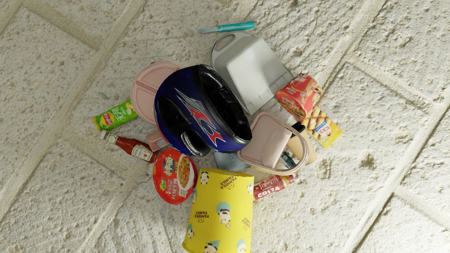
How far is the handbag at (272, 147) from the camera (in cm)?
107.4
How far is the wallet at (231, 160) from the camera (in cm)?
117.2
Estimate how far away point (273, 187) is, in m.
1.119
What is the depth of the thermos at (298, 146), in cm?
114.0
